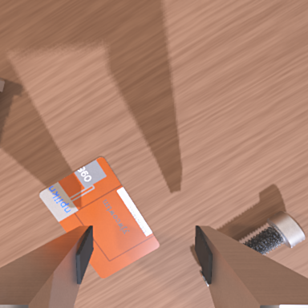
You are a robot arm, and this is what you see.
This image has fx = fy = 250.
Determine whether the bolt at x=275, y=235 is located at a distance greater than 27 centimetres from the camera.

No

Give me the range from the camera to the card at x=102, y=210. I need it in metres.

Roughly 0.18 metres

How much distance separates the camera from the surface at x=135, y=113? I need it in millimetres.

Roughly 170 millimetres

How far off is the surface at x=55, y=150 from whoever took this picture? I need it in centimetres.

Roughly 17 centimetres

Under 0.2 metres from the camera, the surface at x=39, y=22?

Yes

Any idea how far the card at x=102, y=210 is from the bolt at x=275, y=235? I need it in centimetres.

Roughly 13 centimetres

